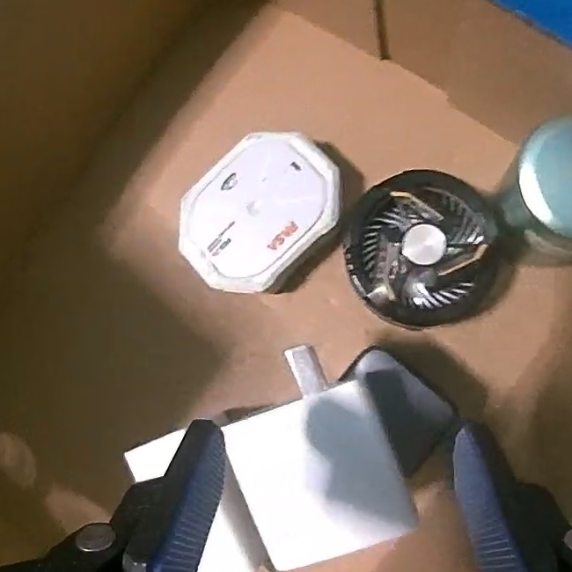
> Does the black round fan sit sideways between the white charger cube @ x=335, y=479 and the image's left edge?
no
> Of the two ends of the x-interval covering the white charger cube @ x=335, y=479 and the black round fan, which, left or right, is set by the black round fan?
right
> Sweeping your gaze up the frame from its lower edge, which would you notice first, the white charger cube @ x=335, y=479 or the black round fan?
the white charger cube
